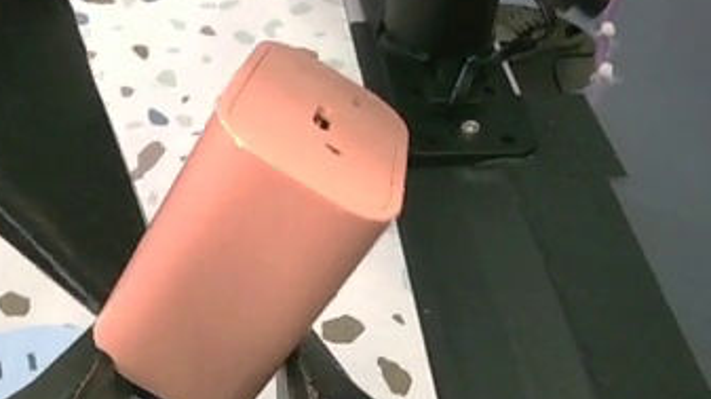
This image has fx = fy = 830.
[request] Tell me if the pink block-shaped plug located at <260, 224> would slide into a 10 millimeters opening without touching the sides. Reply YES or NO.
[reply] NO
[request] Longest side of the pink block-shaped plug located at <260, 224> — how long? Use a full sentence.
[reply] The physical length of the pink block-shaped plug located at <260, 224> comes to roughly 52 millimeters.
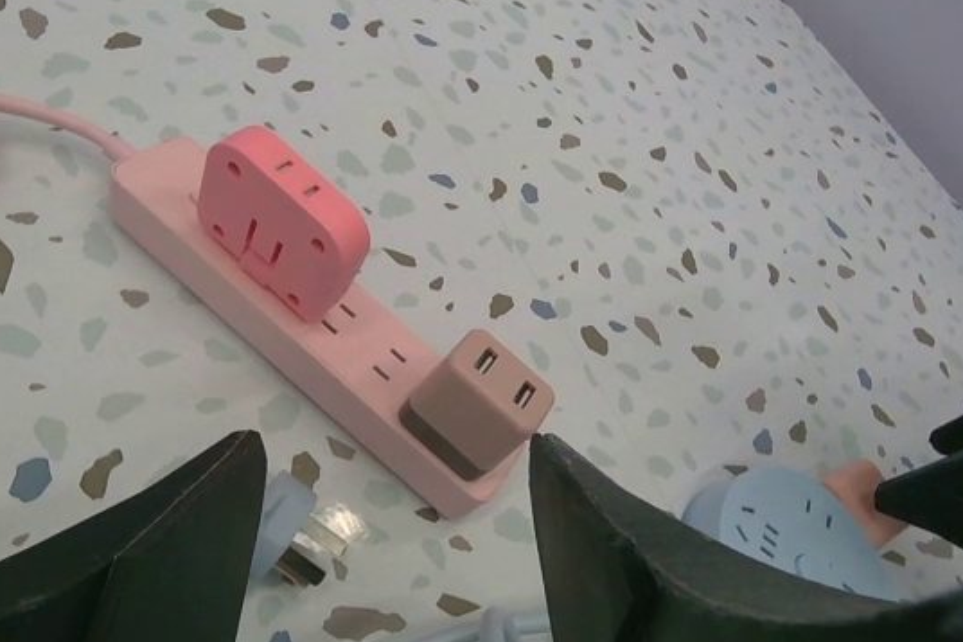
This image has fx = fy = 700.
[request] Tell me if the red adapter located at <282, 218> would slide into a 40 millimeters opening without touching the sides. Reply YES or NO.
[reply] NO
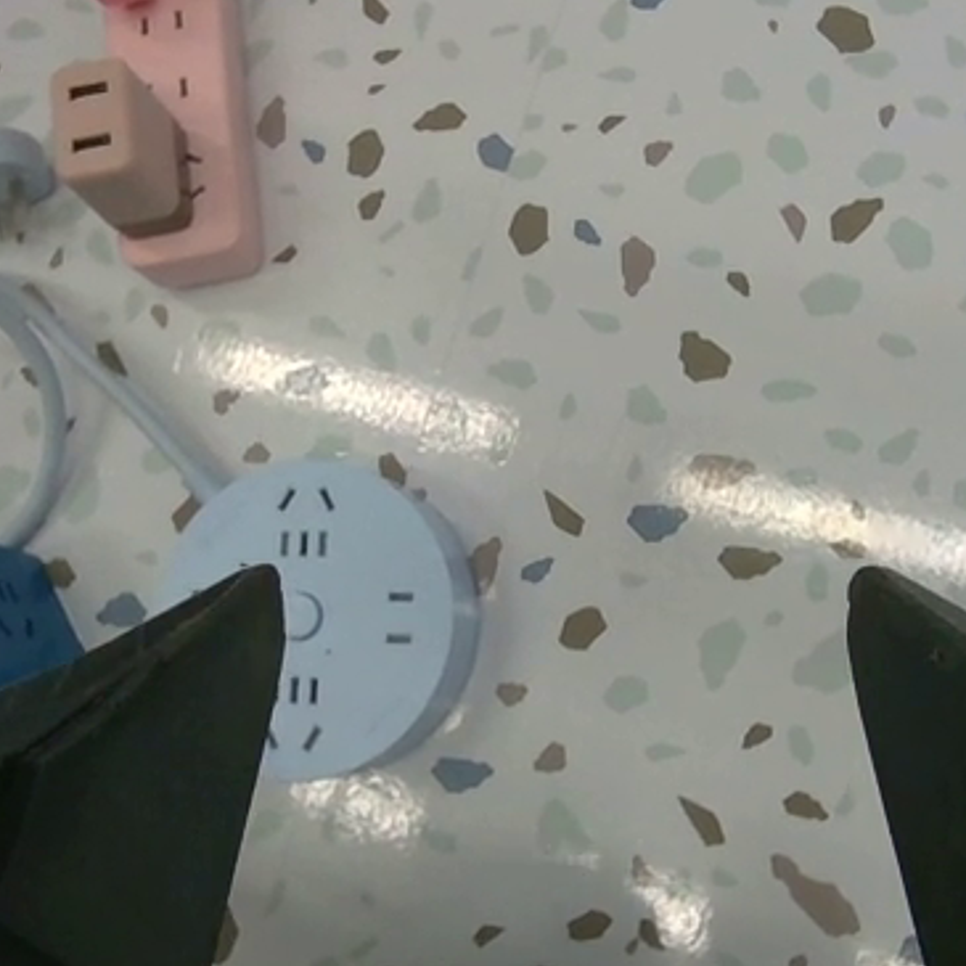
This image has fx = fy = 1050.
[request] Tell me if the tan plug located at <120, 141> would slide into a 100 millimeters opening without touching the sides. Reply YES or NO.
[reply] YES
